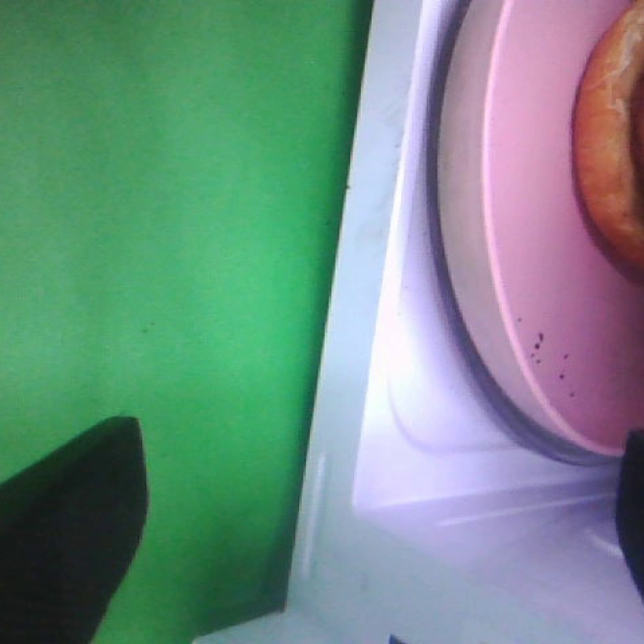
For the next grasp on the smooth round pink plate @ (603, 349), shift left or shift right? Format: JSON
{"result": "right"}
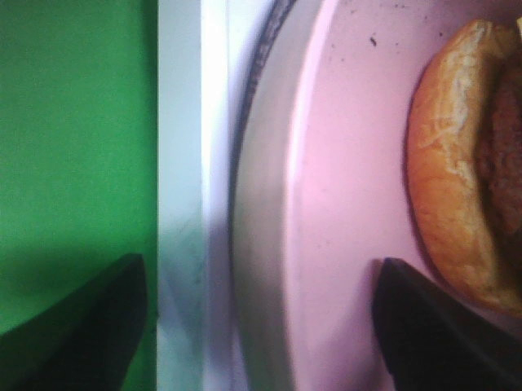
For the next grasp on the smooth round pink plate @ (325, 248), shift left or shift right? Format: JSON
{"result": "right"}
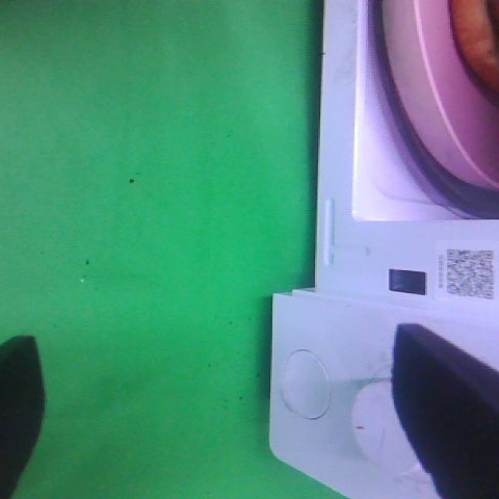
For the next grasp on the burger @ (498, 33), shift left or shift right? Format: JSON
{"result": "right"}
